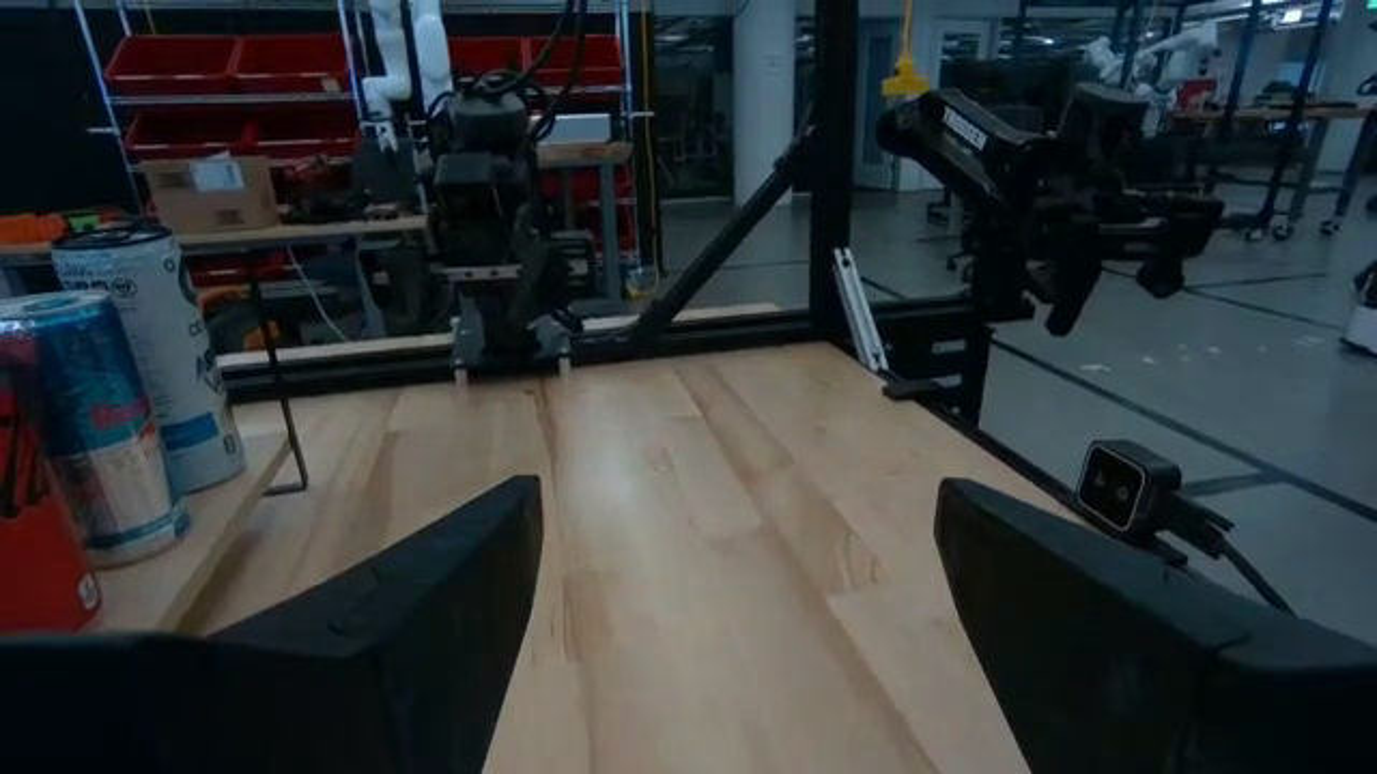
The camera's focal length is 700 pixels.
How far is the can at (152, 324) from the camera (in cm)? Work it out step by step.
True span ≈ 16.0 cm
Endpoints: (101, 231), (236, 474)
Apparent span = √((236 − 101)² + (474 − 231)²) = 278 px
Depth = focal length × true span ÷ apparent span = 700 × 16.0 ÷ 278 = 40.3 cm
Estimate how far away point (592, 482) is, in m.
0.524
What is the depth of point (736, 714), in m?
0.321
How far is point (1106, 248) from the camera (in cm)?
62.2
